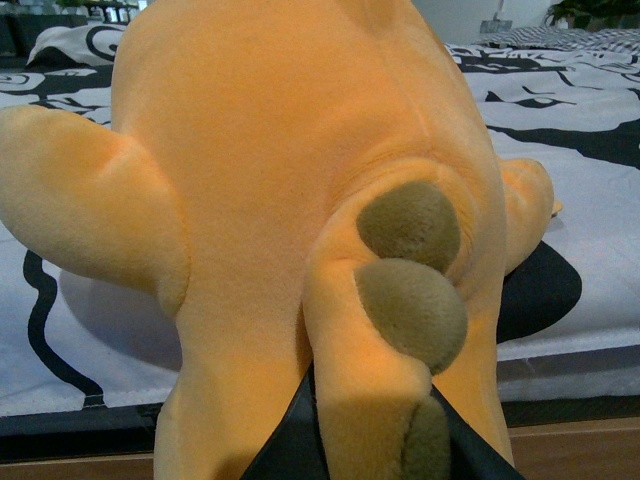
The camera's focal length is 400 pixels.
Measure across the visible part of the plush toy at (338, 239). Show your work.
Real span ≈ 18.6 cm
Opposite edges: (17, 239), (540, 239)
Span in the image = 540 - 17 = 523 px
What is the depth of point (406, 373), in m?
0.062
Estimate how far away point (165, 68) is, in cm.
10.2
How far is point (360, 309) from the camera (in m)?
0.068
